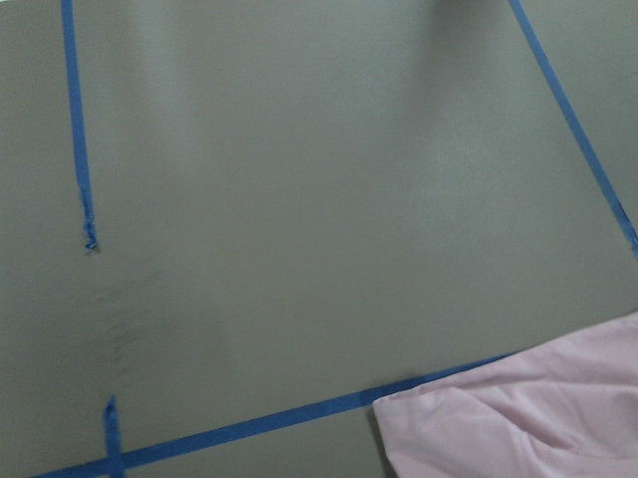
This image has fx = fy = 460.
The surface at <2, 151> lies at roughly 14.3 in from the camera.
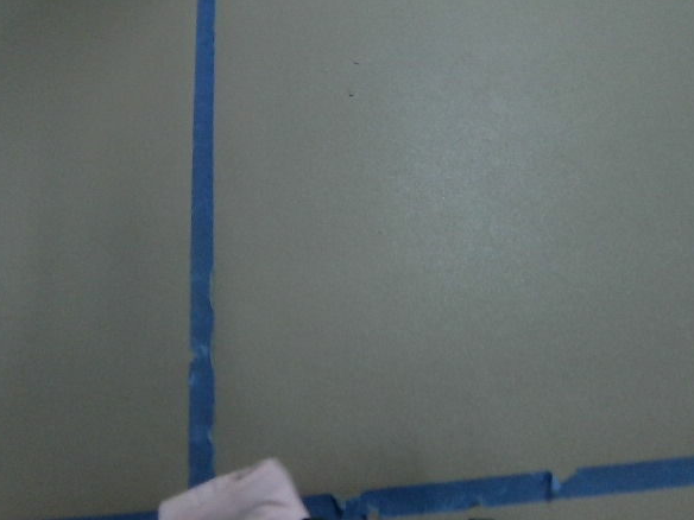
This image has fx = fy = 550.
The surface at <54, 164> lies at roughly 10.4 in from the camera.
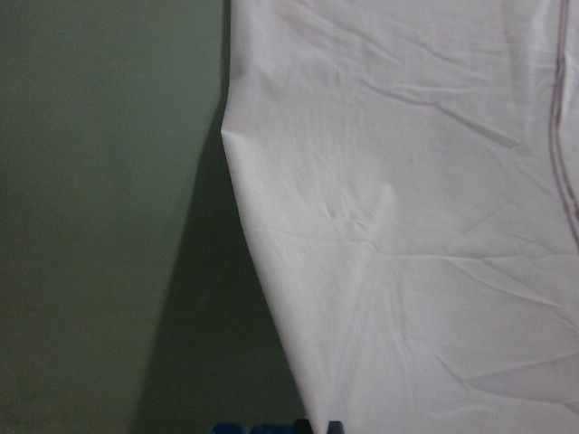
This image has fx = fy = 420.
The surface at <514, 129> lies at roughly 13.1 in from the camera.
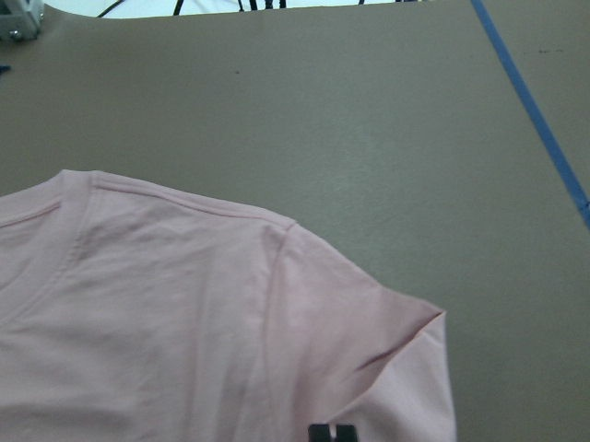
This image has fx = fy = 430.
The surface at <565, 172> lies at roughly 11.2 in from the camera.
